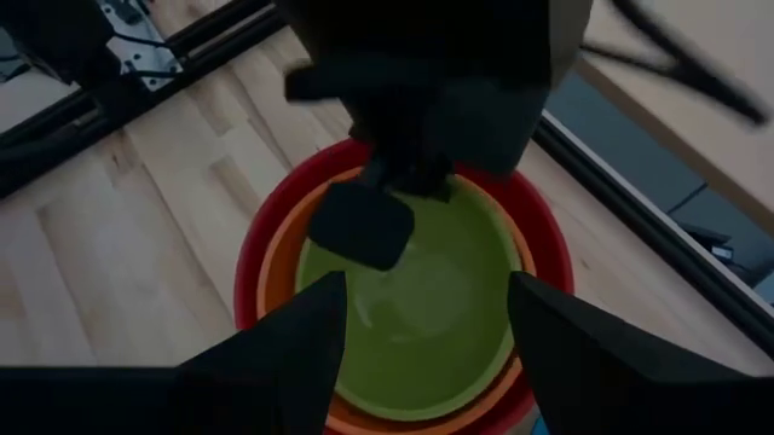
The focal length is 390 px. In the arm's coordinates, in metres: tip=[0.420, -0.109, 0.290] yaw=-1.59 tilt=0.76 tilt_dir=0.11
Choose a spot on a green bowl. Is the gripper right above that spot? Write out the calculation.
Green bowl: pixel (428, 346)
Where the gripper would land: (434, 353)
Gap right in the picture ≈ -0.005 m
Gap up in the picture ≈ 0.004 m
Picture right, in the arm's axes = (cos(yaw), sin(yaw)) = (cos(-1.59), sin(-1.59)) = (-0.019, -1.000)
Picture up, in the arm's axes = (-sin(yaw), cos(yaw)) = (1.000, -0.019)
Move = gap right * picture right + gap up * picture up = -0.005 * (-0.019, -1.000) + 0.004 * (1.000, -0.019) = (0.004, 0.005) m
New position = tip + move = (0.420, -0.109) + (0.004, 0.005) = (0.424, -0.104) m
Distance to move = sqrt(0.004^2 + 0.005^2) = 0.006 m
Lined up (within 0.02 m)? 0.006 < 0.02, so yes
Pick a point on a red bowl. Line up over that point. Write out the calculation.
Red bowl: pixel (517, 195)
Where the gripper would land: (434, 353)
Gap right in the picture ≈ 0.076 m
Gap up in the picture ≈ 0.124 m
Picture right, in the arm's axes = (cos(yaw), sin(yaw)) = (cos(-1.59), sin(-1.59)) = (-0.019, -1.000)
Picture up, in the arm's axes = (-sin(yaw), cos(yaw)) = (1.000, -0.019)
Move = gap right * picture right + gap up * picture up = 0.076 * (-0.019, -1.000) + 0.124 * (1.000, -0.019) = (0.123, -0.078) m
New position = tip + move = (0.420, -0.109) + (0.123, -0.078) = (0.543, -0.187) m
Distance to move = sqrt(0.123^2 + (-0.078)^2) = 0.146 m
Lined up before moving (within 0.02 m)? 0.146 >= 0.02, so no
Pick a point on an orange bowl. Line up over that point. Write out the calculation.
Orange bowl: pixel (283, 267)
Where the gripper would land: (434, 353)
Gap right in the picture ≈ -0.122 m
Gap up in the picture ≈ 0.063 m
Picture right, in the arm's axes = (cos(yaw), sin(yaw)) = (cos(-1.59), sin(-1.59)) = (-0.019, -1.000)
Picture up, in the arm's axes = (-sin(yaw), cos(yaw)) = (1.000, -0.019)
Move = gap right * picture right + gap up * picture up = -0.122 * (-0.019, -1.000) + 0.063 * (1.000, -0.019) = (0.065, 0.121) m
New position = tip + move = (0.420, -0.109) + (0.065, 0.121) = (0.485, 0.012) m
Distance to move = sqrt(0.065^2 + 0.121^2) = 0.137 m
Lined up before moving (within 0.02 m)? 0.137 >= 0.02, so no
